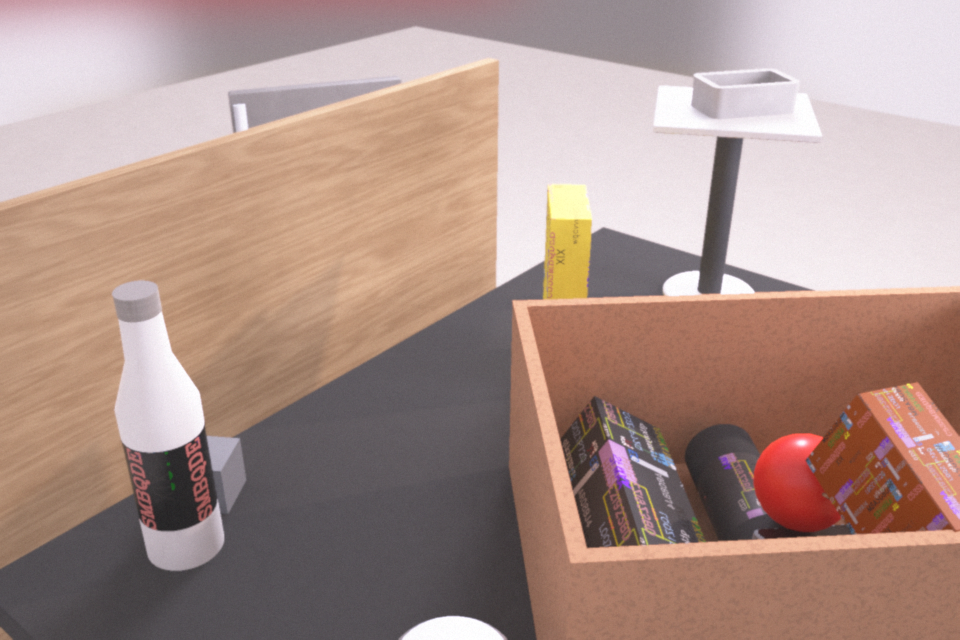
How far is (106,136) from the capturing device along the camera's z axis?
459.7cm

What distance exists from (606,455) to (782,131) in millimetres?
435

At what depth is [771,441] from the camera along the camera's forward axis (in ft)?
2.74

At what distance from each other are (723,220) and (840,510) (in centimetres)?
52.3

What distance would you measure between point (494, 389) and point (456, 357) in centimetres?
7.4

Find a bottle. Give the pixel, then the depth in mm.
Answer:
(164,438), 668 mm

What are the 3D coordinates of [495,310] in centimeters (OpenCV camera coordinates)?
(1.8, -1.1, 110.0)

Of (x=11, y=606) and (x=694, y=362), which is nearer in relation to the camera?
(x=11, y=606)

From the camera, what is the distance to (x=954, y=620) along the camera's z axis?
0.54 metres

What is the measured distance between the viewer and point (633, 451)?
728 mm

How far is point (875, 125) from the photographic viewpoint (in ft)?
15.66

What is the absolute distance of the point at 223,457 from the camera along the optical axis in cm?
77.9

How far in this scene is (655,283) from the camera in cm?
116.2

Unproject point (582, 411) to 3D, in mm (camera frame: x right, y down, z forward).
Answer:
(86, 77, 779)

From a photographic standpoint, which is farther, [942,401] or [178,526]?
[942,401]

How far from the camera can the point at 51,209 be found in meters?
0.88

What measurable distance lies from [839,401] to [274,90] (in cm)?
173.0

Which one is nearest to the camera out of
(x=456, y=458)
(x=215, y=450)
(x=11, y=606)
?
(x=11, y=606)
